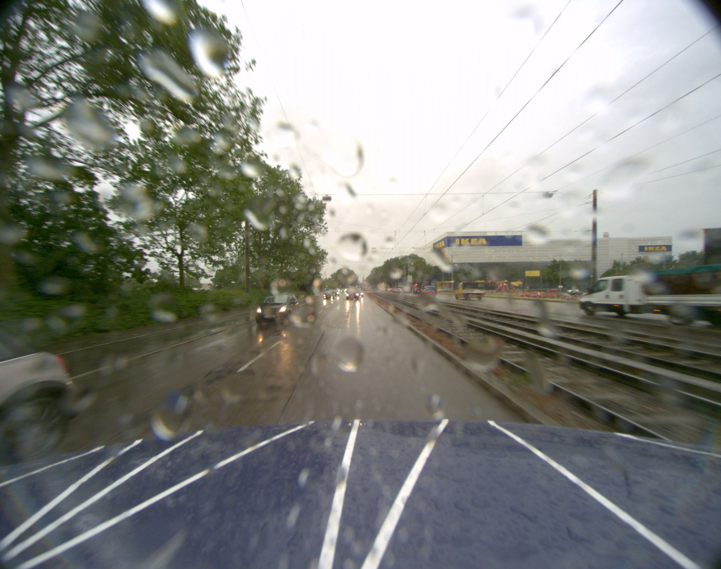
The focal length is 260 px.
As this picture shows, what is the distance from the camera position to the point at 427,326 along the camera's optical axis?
10.7 m

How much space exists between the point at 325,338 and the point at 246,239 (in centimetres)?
2592

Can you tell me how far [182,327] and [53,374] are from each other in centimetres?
1077

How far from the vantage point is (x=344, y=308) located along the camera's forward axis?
21.5m

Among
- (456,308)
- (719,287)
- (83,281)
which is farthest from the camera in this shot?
(456,308)

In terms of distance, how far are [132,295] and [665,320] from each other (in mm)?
26185

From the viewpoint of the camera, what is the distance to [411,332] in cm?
886

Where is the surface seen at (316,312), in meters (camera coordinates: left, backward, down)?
(3.18, -18.71, 2.04)

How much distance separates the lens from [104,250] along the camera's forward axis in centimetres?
1071

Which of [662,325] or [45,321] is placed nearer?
[45,321]

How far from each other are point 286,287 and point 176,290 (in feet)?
96.6

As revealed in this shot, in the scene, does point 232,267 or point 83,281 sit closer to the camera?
point 83,281

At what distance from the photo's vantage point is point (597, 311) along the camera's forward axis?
14.6 m

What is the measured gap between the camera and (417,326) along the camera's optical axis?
10.7 meters

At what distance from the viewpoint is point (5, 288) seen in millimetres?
8100

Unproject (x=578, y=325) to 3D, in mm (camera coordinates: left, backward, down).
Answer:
(-8778, -10613, 1635)

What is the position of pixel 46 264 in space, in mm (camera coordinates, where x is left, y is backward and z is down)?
(10642, -8752, -688)

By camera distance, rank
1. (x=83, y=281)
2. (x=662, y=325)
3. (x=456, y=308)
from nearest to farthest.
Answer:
(x=662, y=325) → (x=83, y=281) → (x=456, y=308)

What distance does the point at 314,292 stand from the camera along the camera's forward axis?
222 ft

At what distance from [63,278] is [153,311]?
341cm

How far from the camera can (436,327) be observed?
11.7 metres

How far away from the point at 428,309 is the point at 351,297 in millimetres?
18915

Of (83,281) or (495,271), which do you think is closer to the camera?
(83,281)
